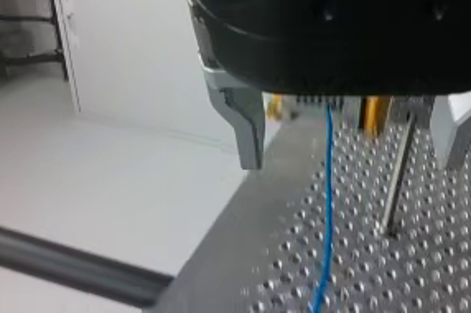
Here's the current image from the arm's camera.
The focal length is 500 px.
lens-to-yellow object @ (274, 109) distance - 28.3cm
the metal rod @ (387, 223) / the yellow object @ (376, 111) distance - 16.5cm
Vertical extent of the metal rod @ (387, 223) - 10.7cm
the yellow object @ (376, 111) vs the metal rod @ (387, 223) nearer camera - the yellow object
